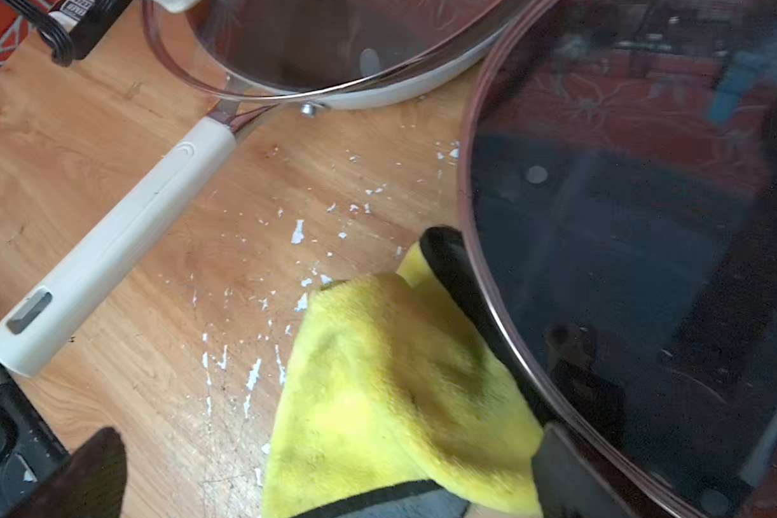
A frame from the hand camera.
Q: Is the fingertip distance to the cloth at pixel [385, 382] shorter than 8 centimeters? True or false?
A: False
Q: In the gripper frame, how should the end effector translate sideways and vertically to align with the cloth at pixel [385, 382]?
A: 2.4 centimeters to the right, 7.4 centimeters down
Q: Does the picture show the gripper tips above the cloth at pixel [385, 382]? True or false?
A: False
